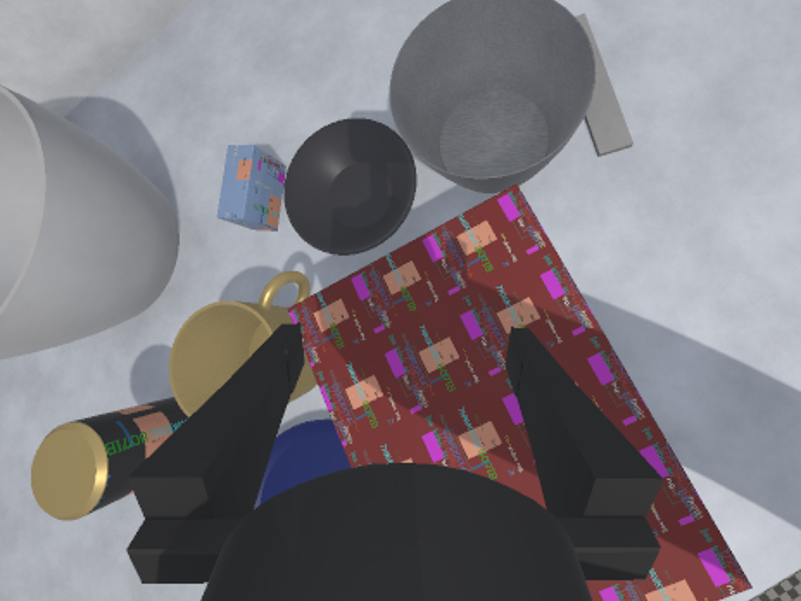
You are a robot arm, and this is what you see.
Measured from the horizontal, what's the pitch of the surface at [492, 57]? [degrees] 77
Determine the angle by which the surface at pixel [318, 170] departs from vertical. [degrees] 48
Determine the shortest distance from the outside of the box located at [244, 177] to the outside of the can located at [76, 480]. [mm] 171
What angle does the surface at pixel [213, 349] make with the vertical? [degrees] 3
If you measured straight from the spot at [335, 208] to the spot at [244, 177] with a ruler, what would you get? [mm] 85
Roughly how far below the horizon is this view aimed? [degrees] 74
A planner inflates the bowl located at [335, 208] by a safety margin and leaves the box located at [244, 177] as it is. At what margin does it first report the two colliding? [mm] 23
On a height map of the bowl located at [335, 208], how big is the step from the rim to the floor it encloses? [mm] 29
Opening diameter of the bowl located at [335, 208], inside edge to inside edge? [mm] 123
